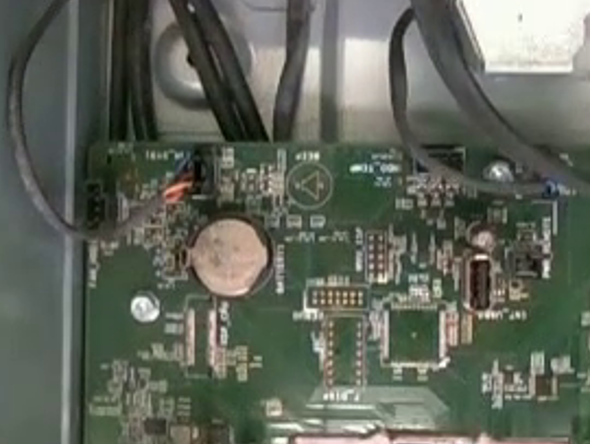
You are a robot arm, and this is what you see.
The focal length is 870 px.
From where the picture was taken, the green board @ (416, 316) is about 23.1 centimetres away.
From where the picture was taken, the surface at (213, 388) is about 23.9 centimetres away.
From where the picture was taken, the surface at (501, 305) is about 22.9 centimetres away.
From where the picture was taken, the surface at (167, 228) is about 23.9 centimetres away.
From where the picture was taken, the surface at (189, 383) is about 24.0 centimetres away.
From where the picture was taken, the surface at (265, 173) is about 23.5 centimetres away.
